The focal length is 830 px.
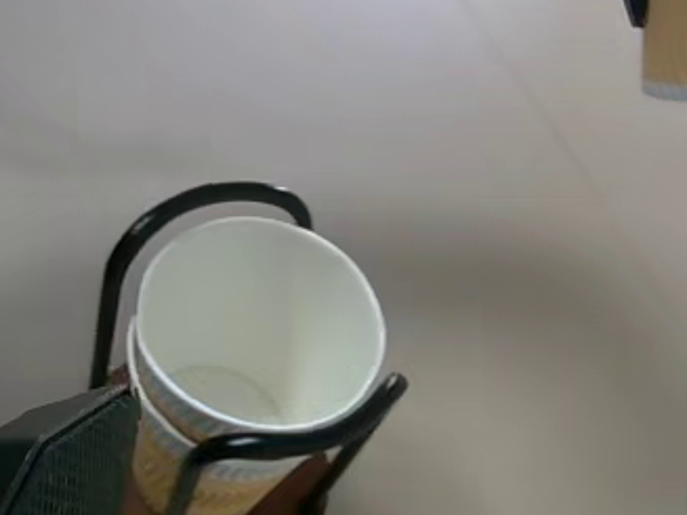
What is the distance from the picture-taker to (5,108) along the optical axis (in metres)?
0.398

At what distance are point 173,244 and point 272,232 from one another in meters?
0.032

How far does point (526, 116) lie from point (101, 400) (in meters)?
0.473

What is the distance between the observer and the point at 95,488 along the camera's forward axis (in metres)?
0.085

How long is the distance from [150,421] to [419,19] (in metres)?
0.380

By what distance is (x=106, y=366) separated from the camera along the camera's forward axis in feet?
0.954

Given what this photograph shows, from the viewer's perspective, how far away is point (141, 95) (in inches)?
16.97

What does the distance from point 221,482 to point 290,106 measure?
261 mm

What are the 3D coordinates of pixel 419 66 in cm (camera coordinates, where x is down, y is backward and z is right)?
(-11.8, -52.3, 4.8)

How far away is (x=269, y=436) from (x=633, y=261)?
1.078 feet

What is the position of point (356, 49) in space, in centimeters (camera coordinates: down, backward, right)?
(-12.6, -51.2, 0.8)

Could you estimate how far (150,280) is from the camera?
0.250 m

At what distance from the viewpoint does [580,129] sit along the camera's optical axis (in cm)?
54.3

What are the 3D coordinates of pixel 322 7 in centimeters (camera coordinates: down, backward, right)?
(-15.5, -52.5, -1.2)

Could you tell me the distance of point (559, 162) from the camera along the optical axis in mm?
516

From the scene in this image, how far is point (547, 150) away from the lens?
0.519 m

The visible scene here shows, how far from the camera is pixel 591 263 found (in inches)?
18.57
